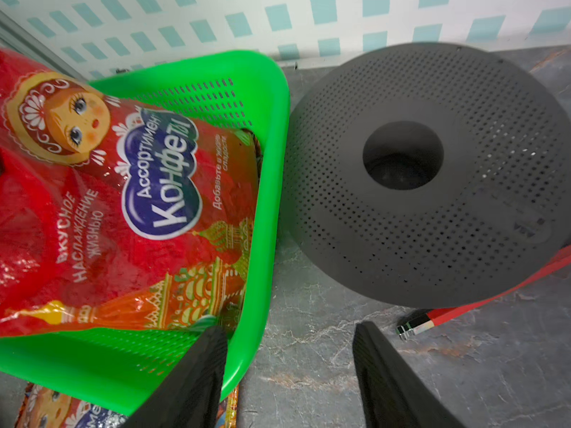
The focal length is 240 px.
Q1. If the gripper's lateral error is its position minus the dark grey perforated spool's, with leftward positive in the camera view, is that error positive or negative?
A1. positive

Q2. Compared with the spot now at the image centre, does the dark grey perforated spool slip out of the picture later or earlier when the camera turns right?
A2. later

